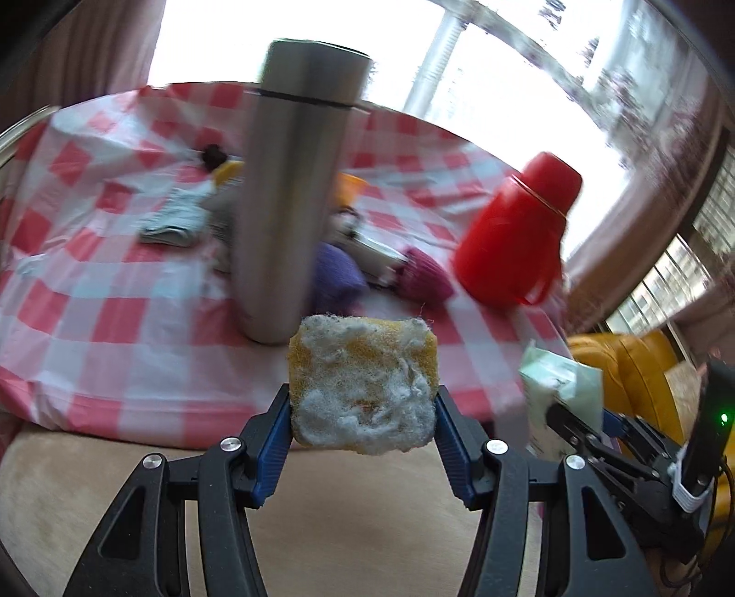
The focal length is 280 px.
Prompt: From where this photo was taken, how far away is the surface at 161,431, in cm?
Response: 15 centimetres

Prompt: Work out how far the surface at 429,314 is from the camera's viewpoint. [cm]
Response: 32 centimetres

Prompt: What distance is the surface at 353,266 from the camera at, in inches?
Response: 11 inches

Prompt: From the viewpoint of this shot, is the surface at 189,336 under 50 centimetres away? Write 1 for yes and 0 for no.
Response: 1

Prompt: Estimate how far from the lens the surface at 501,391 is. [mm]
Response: 278 millimetres

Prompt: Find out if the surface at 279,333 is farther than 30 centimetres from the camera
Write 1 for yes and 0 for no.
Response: 0

